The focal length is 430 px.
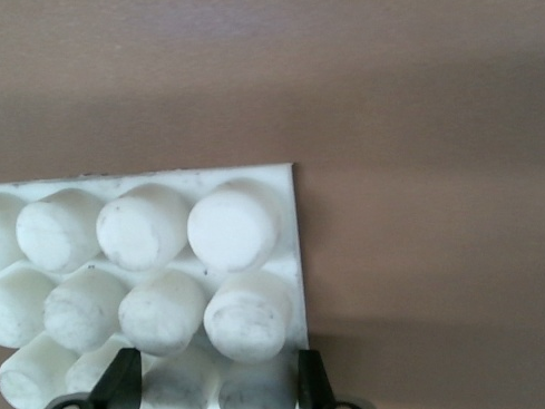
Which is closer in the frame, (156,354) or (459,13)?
(459,13)

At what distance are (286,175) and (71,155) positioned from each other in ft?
0.26

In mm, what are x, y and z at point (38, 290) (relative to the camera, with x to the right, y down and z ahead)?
(-88, 32, 156)

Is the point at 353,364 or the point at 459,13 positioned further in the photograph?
the point at 353,364

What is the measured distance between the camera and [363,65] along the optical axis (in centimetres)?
12.5

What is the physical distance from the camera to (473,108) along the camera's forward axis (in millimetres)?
123

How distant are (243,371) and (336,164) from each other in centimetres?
7.4

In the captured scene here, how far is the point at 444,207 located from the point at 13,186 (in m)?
0.15

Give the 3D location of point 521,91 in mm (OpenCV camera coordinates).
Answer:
(67, -30, 120)

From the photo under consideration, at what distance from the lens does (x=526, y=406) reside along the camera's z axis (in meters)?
0.15

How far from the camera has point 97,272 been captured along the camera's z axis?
154 mm

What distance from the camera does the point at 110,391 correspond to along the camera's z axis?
0.12 m

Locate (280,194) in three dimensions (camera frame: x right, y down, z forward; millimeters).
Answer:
(2, -3, 138)

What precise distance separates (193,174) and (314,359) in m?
0.07

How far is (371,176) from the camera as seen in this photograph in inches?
5.29

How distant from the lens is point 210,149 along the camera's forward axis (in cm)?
14.2

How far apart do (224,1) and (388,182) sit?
0.07 meters

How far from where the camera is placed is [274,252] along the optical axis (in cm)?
14.3

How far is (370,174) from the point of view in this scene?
13.4 centimetres

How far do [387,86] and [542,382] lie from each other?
11.1cm

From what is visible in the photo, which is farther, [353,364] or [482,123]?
[353,364]
